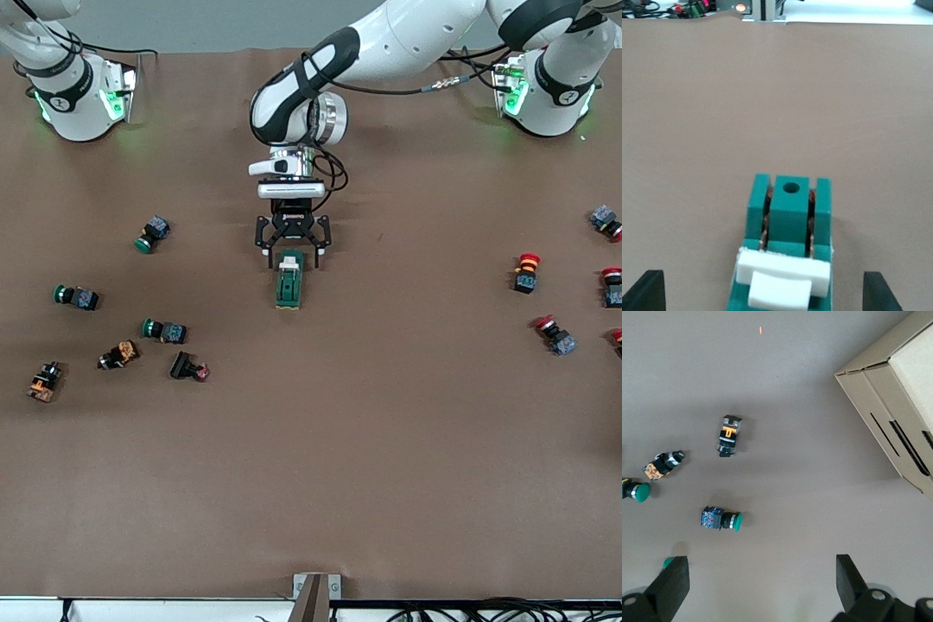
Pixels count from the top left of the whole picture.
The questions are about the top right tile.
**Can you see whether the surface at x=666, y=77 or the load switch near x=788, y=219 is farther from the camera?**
the surface at x=666, y=77

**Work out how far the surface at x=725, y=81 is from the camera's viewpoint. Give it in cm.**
40.7 centimeters

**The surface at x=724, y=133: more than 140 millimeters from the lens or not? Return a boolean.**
true

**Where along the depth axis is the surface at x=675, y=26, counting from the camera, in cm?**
60.7 centimeters

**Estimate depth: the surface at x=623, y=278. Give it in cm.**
18.3 centimeters

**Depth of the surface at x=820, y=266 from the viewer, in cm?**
13.6 centimeters

